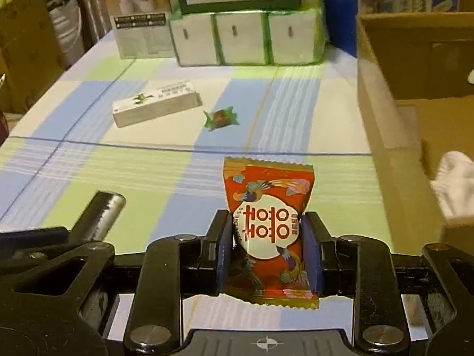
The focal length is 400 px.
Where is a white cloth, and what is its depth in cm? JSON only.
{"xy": [464, 189], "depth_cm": 33.0}
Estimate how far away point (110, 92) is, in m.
0.65
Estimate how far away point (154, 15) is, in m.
0.68
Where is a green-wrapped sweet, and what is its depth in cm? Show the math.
Position in the image: (221, 117)
Opposite edges: (204, 122), (237, 115)
Size in the image = √((237 − 204)² + (122 − 115)²) = 34 px
Actual size ≈ 4.6 cm
Distance from the camera = focal length × actual size ÷ size in the image = 400 × 4.6 ÷ 34 = 54.1 cm
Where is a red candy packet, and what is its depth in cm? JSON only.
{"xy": [270, 226], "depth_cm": 14.0}
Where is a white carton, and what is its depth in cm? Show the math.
Position in the image: (156, 104)
Opposite edges: (112, 115), (196, 92)
Size in the image = √((196 − 112)² + (115 − 92)²) = 87 px
Actual size ≈ 12.8 cm
Distance from the camera = focal length × actual size ÷ size in the image = 400 × 12.8 ÷ 87 = 58.9 cm
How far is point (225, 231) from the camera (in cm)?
12.2
